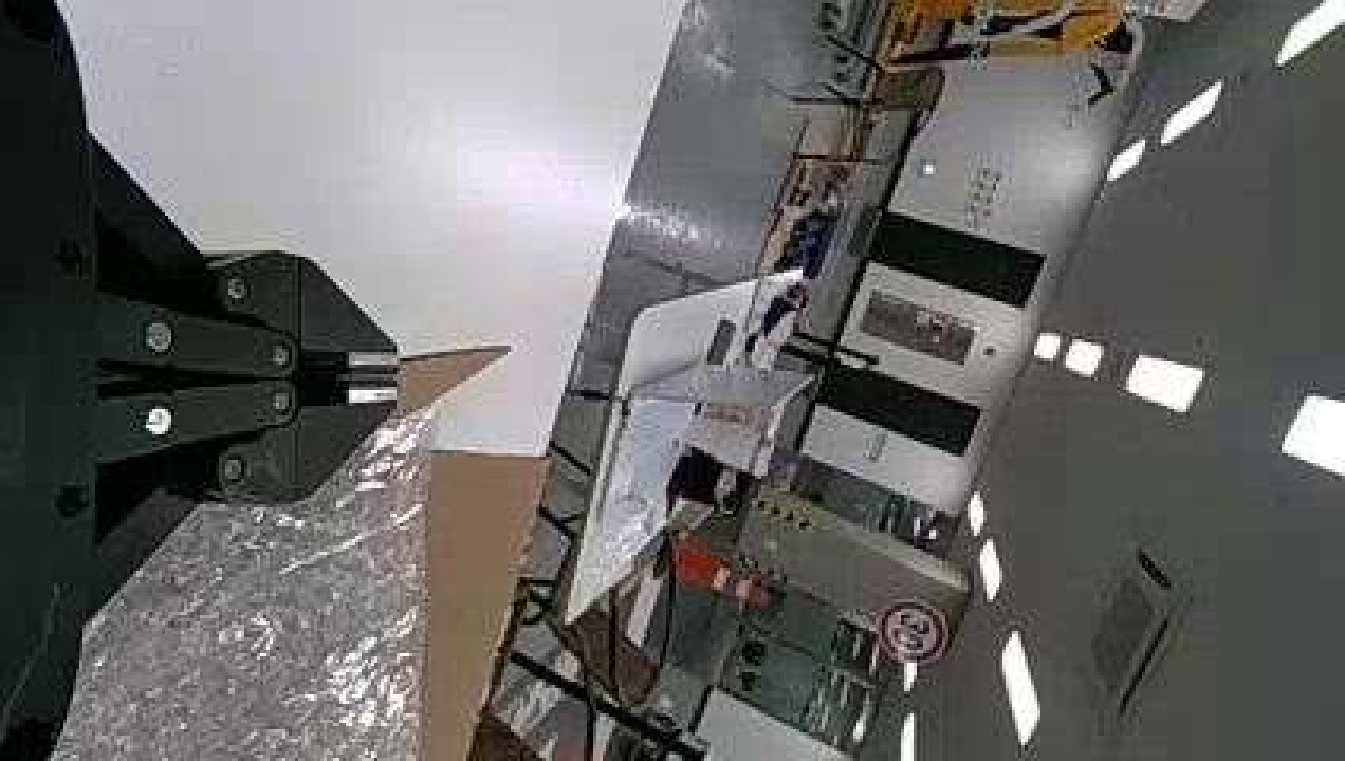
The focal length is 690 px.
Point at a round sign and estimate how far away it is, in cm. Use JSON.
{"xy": [911, 626], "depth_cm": 464.5}
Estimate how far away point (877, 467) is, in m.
10.307
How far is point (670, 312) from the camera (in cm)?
117.0
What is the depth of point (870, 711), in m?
10.866
